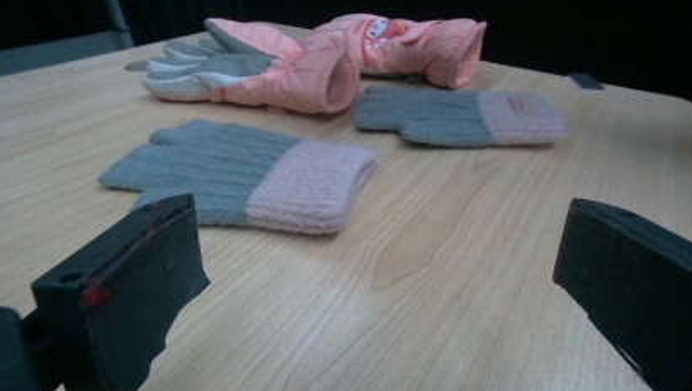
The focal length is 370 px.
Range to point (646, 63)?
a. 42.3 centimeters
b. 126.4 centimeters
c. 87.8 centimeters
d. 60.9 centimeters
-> a
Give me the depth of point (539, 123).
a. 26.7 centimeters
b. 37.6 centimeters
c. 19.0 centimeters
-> a
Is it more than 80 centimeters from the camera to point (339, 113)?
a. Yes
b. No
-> b
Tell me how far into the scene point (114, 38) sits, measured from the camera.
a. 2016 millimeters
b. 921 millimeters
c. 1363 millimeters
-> c
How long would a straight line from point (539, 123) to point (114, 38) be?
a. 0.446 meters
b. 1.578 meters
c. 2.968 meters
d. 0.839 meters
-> b
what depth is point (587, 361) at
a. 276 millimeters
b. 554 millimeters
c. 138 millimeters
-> c
